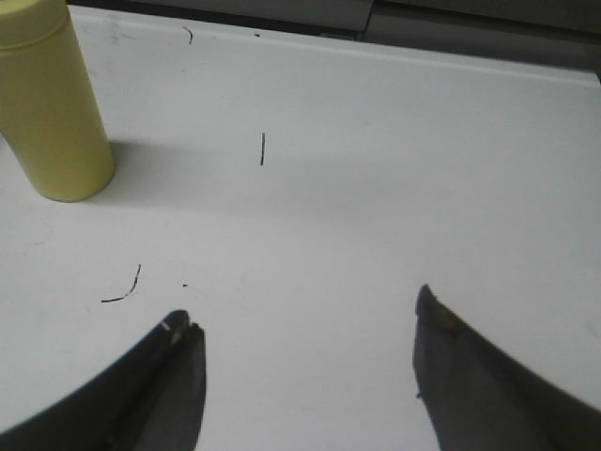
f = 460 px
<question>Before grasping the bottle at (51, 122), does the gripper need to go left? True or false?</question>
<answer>True.</answer>
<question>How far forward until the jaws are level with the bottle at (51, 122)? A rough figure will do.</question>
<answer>About 0.20 m along the axis.</answer>
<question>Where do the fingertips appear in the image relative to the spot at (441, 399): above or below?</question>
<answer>The fingertips appear above the spot at (441, 399) in the image.</answer>
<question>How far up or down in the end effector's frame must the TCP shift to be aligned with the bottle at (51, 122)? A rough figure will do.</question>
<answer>Move 0.02 m up.</answer>
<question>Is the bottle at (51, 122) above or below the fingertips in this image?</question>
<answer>In the image, the bottle at (51, 122) is above the fingertips.</answer>
